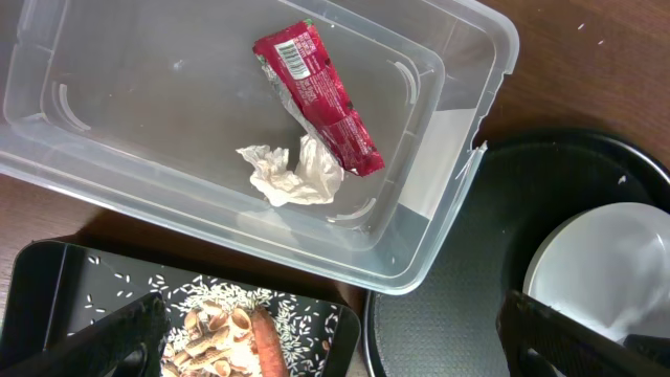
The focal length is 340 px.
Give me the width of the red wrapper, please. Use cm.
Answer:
About 4.5 centimetres
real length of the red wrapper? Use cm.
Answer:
About 12.7 centimetres
